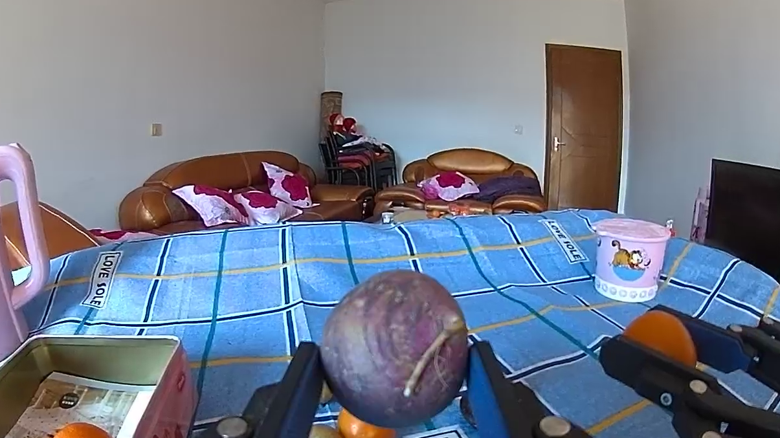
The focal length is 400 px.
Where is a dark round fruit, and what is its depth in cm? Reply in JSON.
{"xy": [392, 350], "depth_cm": 10.1}
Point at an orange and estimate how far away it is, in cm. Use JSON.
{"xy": [364, 437], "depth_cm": 20.0}
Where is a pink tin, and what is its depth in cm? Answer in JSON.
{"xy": [630, 248], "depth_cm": 39.6}
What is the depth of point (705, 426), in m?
0.086
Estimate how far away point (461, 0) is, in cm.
386.7
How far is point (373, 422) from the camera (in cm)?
10.7
